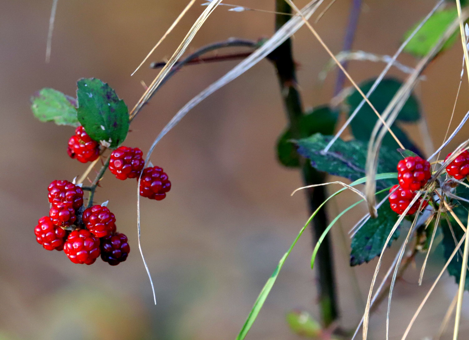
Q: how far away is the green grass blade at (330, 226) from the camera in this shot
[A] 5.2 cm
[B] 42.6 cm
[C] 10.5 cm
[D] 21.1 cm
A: D
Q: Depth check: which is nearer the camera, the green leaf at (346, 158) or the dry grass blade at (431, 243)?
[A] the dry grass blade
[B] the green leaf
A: A
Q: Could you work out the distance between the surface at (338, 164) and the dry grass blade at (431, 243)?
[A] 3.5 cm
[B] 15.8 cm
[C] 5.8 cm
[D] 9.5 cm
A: C
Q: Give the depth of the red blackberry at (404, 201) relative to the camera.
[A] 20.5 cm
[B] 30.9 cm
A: A
